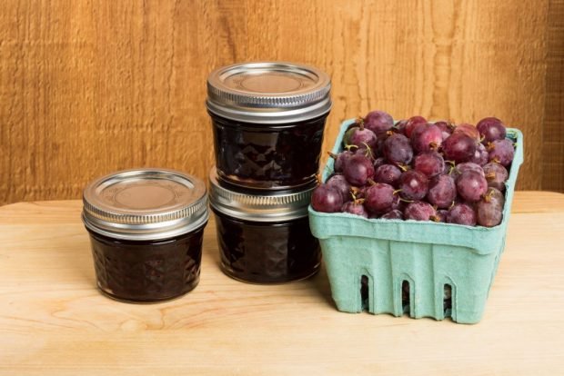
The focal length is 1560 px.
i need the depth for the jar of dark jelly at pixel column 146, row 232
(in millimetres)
902 mm
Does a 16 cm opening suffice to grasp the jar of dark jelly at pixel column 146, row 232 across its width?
Yes
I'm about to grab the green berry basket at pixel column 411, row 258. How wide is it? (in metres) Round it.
0.12 m
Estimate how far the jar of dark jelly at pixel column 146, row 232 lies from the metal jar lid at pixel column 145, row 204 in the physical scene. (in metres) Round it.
0.03 m
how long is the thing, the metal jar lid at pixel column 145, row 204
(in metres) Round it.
0.07 m
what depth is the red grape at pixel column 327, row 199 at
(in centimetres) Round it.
88 cm
